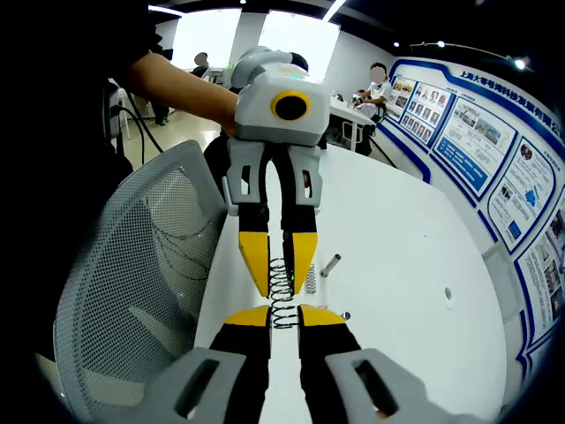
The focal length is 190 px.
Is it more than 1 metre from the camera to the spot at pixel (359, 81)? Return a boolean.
True

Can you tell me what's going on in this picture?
Two grippers with yellow fingertips meet over a white table, with a coiled metal spring between them. A few small metal parts lie on the table nearby. A mesh chair is on the left, people are in the background, and blue and white display panels cover the wall on the right.

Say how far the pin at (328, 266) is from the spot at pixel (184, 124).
Around 3.281 metres.

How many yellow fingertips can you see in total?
Four

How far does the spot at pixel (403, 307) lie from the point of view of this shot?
Around 0.297 metres.

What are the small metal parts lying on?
A white tabletop

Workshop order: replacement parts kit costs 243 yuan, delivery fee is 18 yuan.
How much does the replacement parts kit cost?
The replacement parts kit costs 243 yuan.

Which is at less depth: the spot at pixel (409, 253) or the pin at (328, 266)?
The pin at (328, 266).

